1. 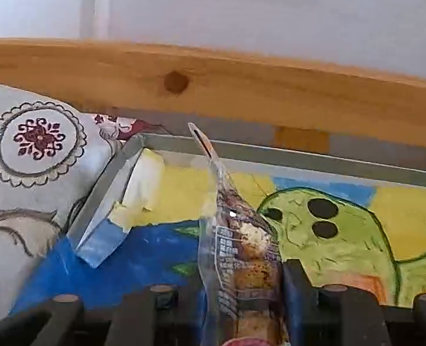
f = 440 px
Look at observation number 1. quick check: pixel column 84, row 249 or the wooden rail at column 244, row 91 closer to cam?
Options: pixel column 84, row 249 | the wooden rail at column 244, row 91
pixel column 84, row 249
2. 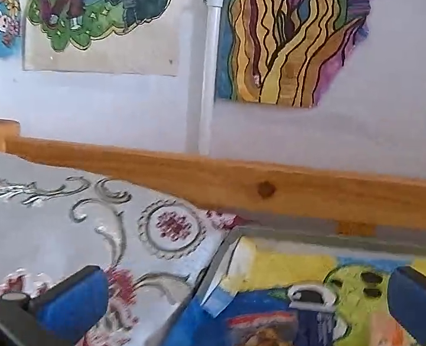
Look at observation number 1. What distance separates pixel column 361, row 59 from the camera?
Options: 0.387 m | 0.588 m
0.387 m
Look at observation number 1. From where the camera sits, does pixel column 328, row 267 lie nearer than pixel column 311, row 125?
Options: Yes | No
Yes
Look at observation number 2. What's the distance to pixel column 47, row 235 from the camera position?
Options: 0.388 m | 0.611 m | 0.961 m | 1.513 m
0.388 m
